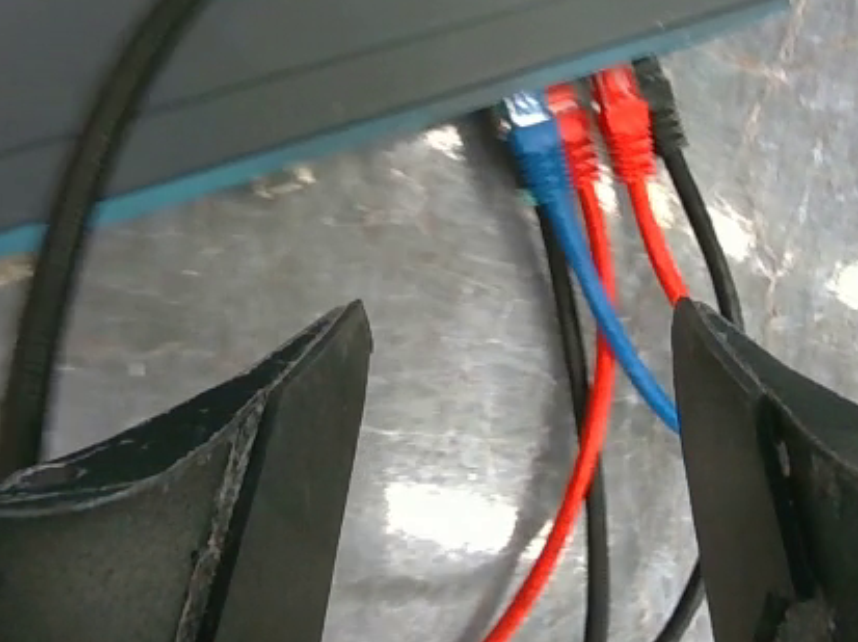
Should someone who says the black plug seen at <657, 92> appears right of the gripper in the wrist camera view be corrected?
no
In the camera image, with column numbers increasing rightward, does the black plug seen at <657, 92> have a smaller or larger column number than the gripper?
larger
